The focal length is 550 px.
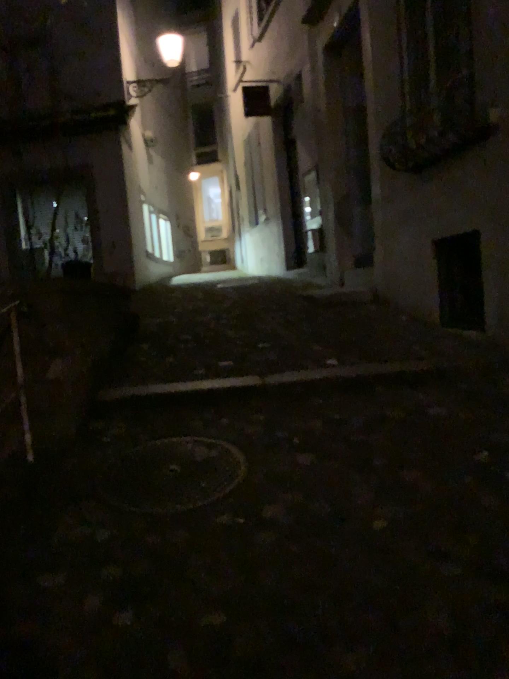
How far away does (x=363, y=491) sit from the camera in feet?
7.78

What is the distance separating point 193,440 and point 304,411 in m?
0.68

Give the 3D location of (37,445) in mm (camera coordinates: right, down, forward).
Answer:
(-1086, 570, 2779)

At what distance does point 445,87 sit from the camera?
380cm

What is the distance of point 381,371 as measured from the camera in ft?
12.0

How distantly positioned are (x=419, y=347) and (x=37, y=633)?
3.18 metres

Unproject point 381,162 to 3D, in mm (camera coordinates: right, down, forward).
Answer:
(1114, -1477, 4801)

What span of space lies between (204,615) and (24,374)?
169 centimetres

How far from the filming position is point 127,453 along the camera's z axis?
279cm

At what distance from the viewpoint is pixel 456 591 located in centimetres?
177

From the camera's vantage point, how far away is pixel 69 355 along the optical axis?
298 centimetres

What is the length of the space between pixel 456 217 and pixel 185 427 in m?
2.68

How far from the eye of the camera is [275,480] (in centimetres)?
247

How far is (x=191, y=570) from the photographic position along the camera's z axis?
6.24ft

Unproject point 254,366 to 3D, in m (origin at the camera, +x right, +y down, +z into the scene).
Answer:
(0.01, 0.24, 3.91)

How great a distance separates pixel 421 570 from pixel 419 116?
3.16 metres

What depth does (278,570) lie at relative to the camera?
1.89 metres
